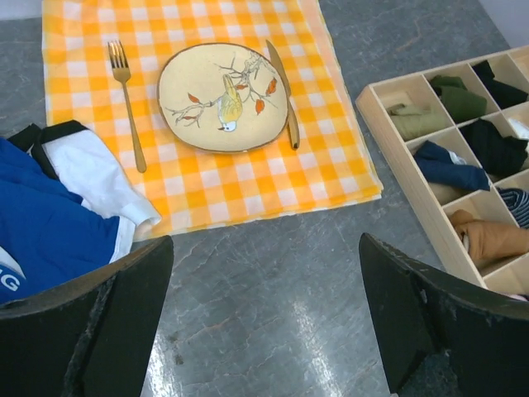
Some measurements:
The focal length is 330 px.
### How far does the hand have to reach forward to get level with the bird-painted plate at pixel [223, 99] (centimeters)? Reply in plain English.
In the pointing direction, the distance still to close between the jaws and the bird-painted plate at pixel [223, 99] is 35.2 centimeters.

### The bird-painted plate at pixel [223, 99] is to the right of the end effector, true? Answer yes or no.
No

